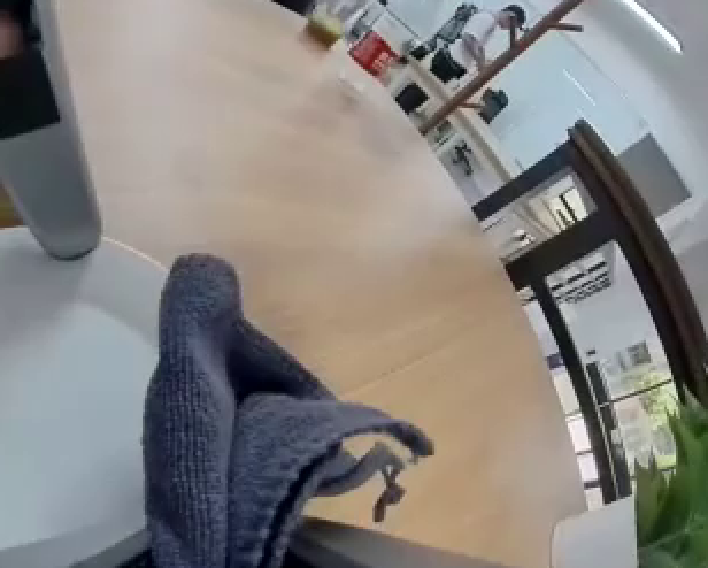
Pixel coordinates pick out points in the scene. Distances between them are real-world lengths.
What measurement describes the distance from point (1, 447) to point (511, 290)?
2.031 ft

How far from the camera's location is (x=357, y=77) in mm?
536

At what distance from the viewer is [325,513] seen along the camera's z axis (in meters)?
0.147

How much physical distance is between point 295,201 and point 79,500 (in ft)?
0.743

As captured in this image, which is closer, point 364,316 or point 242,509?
point 242,509

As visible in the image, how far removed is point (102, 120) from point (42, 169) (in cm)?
12.5

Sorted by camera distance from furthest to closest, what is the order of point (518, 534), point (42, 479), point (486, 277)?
point (486, 277) → point (518, 534) → point (42, 479)

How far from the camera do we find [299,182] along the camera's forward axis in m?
0.272

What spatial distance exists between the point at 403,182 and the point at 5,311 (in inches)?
16.61

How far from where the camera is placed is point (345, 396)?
0.192 meters

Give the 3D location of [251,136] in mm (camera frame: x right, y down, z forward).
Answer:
(-73, -117, 262)

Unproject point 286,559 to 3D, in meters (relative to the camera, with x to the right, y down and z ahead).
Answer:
(-0.011, 0.067, 0.069)

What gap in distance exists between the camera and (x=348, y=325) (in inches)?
8.84

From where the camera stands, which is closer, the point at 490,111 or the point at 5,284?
the point at 5,284

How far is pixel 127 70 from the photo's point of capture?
0.206 m

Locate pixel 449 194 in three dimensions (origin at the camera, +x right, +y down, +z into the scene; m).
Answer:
(0.150, -0.138, 0.575)

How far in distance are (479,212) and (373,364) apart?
2.050 ft

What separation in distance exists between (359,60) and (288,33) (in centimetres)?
12.6

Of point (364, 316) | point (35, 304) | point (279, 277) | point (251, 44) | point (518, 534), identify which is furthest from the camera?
point (251, 44)

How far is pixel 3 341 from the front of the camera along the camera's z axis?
0.076m

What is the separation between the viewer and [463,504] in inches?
9.13

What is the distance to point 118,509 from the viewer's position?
82 millimetres
